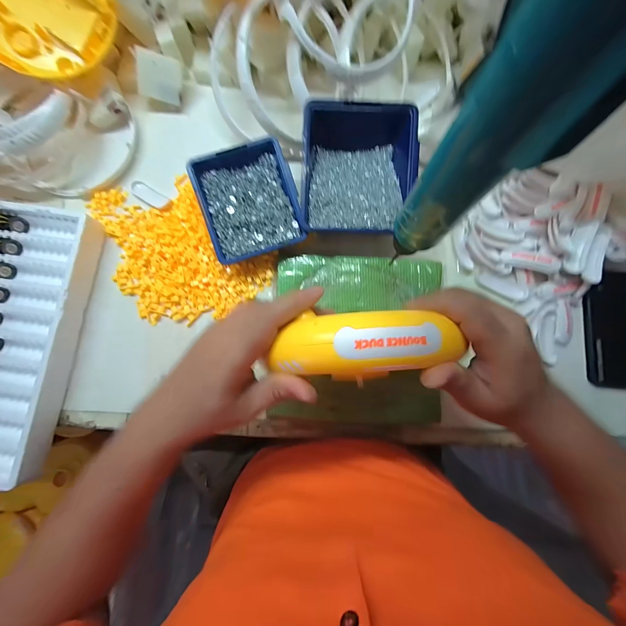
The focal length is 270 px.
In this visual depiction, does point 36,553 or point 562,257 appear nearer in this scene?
point 36,553

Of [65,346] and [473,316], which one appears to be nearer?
[473,316]

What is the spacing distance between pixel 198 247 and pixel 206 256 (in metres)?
0.017

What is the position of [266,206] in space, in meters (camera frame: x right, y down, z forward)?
(-0.062, -0.140, 0.364)

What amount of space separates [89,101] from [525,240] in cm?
64.7

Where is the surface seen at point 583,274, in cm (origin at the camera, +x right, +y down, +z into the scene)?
(35.1, -5.0, 35.7)

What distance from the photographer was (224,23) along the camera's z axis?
1.123ft

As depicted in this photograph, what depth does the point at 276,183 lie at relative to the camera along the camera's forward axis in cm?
37.1

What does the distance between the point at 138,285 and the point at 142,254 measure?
0.142 ft

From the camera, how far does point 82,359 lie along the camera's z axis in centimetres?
37.7

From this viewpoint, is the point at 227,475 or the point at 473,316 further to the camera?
the point at 227,475

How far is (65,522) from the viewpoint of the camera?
21.1 cm

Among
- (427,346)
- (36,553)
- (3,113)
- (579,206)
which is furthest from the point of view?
(3,113)

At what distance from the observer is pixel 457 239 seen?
0.388 meters

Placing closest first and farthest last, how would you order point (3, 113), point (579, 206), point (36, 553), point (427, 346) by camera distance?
point (427, 346)
point (36, 553)
point (579, 206)
point (3, 113)

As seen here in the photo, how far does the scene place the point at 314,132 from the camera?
1.275 ft

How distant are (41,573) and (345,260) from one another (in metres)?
0.404

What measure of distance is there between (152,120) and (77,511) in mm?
494

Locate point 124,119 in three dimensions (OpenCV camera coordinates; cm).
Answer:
(-28.0, -28.8, 40.8)

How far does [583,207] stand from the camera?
352mm

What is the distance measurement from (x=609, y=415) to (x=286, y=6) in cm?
65.3

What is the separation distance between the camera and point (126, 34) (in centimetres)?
39.9

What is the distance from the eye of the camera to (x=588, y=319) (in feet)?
1.243
